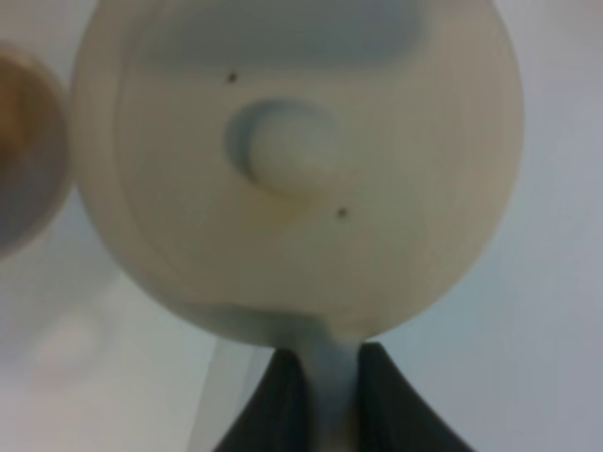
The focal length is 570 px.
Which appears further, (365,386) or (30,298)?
(30,298)

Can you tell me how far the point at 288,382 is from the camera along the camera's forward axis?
9.8cm

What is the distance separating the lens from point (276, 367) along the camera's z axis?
0.10 meters

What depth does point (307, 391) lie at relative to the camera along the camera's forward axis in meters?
0.10

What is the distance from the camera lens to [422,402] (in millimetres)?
90

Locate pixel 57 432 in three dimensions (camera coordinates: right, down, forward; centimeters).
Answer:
(-10.7, 9.0, 25.2)

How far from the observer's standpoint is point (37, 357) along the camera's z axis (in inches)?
8.85

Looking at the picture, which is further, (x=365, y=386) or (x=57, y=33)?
(x=57, y=33)

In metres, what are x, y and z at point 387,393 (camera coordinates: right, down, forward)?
(0.014, 0.027, 0.094)

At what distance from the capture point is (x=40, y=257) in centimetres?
20.9

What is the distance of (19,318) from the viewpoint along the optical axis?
0.688 feet

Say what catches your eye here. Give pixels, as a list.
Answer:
- brown teapot [302,161]

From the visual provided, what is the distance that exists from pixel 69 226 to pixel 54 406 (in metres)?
0.08

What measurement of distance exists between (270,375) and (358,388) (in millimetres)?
16

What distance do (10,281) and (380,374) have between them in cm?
15.2

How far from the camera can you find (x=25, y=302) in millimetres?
210

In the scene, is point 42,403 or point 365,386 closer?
point 365,386
